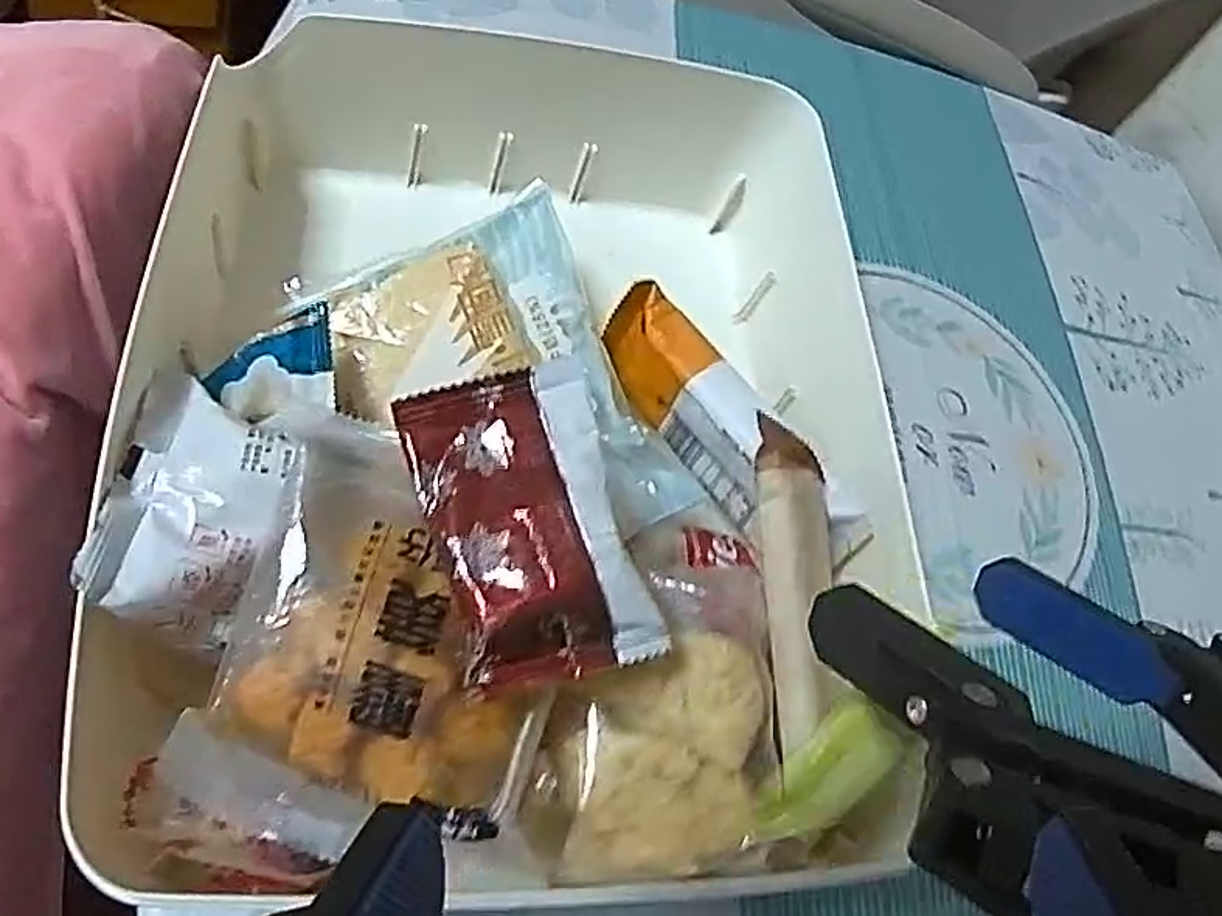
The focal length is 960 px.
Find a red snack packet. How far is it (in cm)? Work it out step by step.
Location: (503, 457)
Edges: (488, 378), (573, 675)
Span in pixels = sqrt((573 - 488)^2 + (675 - 378)^2) = 309 px
Real span ≈ 8.0 cm
Depth = focal length * real span / span in pixels = 960 * 8.0 / 309 = 24.9 cm
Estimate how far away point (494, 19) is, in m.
0.450
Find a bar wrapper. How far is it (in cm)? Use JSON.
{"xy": [668, 365], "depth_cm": 34.1}
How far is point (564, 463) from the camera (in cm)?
24.0
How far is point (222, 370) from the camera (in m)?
0.280
